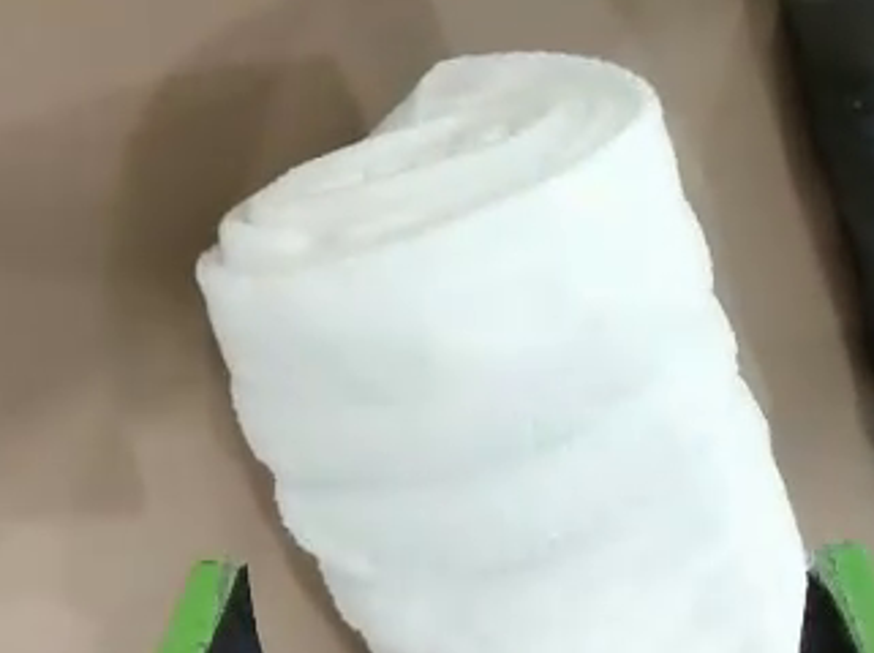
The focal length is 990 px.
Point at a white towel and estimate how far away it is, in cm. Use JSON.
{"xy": [518, 455], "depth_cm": 14.8}
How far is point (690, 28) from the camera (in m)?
0.26
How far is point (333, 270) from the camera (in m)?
0.14
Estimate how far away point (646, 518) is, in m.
0.16
